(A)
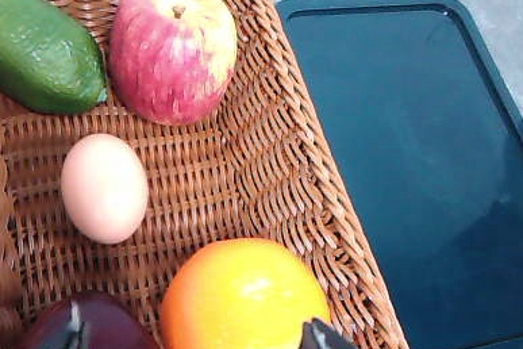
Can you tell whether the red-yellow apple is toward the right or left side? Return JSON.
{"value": "left"}
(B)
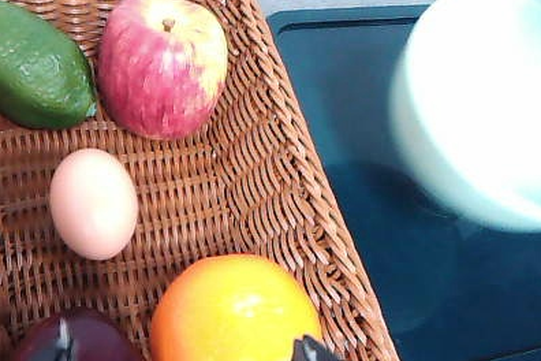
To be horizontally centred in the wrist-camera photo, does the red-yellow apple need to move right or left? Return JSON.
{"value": "right"}
